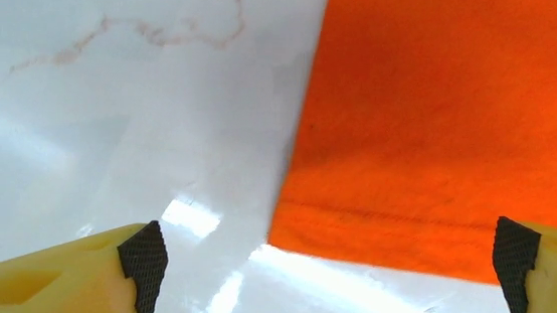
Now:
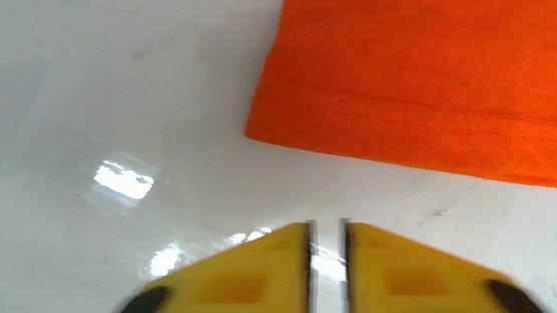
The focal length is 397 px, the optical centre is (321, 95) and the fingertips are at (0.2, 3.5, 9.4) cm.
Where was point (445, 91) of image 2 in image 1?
[430, 207]
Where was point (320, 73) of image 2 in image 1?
[323, 196]
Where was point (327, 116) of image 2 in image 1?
[329, 229]
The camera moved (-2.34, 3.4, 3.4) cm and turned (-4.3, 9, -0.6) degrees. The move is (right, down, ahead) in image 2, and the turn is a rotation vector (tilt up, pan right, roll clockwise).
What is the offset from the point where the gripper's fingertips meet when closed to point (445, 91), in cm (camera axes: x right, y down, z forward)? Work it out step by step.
Same point in image 1: (430, 207)
Lens distortion: small
Without the rotation = (430, 207) rotated by (4.3, -9, 0.6) degrees = (363, 173)
Shift in x = 363 - 445 = -82 px
Pixels from centre = 363 - 321 = 42 px
Depth = (focal length * move right - pixels from centre * move ahead) / shift = (397 * (-2.34) - 42 * 3.4) / (-82) = (-928.98 - 142.8) / (-82) = -1071.78 / (-82) = 13.1 cm
Right of the camera = (x - centre x) * depth / focal length = (445 - 321) * 13.1 / 397 = 4.1 cm
Down from the camera = (y - centre y) * depth / focal length = (91 - 95) * 13.1 / 397 = -0.1 cm
Offset = (right, down, depth) - fingertips = (4.1, -0.1, 13.1) - (0.2, 3.5, 9.4) = (3.9, -3.6, 3.7) cm
Would the fingertips close on that exact spot? no
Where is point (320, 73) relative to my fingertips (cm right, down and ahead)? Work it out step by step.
Same point in image 1: (323, 196)
Lens distortion: small
Without the rotation = (323, 196) rotated by (4.3, -9, 0.6) degrees = (260, 165)
Shift in y = 165 - 73 = 92 px
Pixels from centre = 165 - 95 = 70 px
Depth = (focal length * move down - pixels from centre * move ahead) / shift = (397 * 3.4 - 70 * 3.4) / 92 = (1349.8 - 238) / 92 = 1111.8 / 92 = 12.1 cm
Right of the camera = (x - centre x) * depth / focal length = (320 - 321) * 12.1 / 397 = 0.0 cm
Down from the camera = (y - centre y) * depth / focal length = (73 - 95) * 12.1 / 397 = -0.7 cm
Offset = (right, down, depth) - fingertips = (0.0, -0.7, 12.1) - (0.2, 3.5, 9.4) = (-0.2, -4.2, 2.7) cm
Would the fingertips close on that exact spot? no
